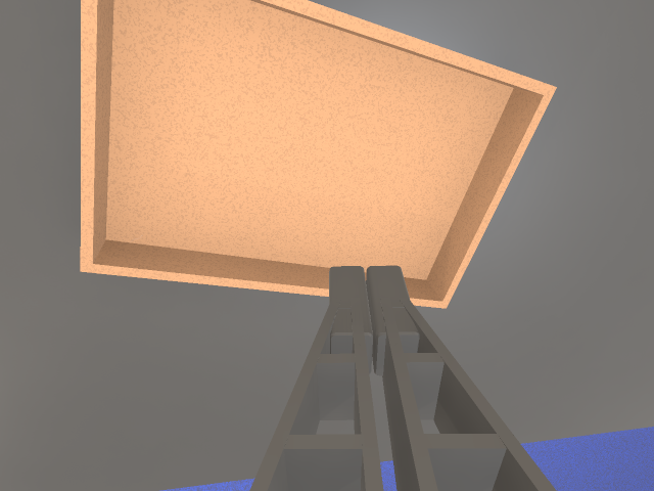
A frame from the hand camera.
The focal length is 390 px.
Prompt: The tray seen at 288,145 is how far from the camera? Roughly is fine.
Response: 0.17 m

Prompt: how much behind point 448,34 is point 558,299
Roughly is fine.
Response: 0.10 m

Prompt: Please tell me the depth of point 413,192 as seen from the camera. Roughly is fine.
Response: 0.19 m

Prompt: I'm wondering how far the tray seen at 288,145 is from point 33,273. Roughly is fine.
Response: 0.13 m

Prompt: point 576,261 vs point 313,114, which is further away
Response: point 576,261

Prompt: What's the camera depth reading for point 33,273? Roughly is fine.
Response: 0.17 m

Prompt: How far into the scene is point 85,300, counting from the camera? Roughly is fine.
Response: 0.18 m

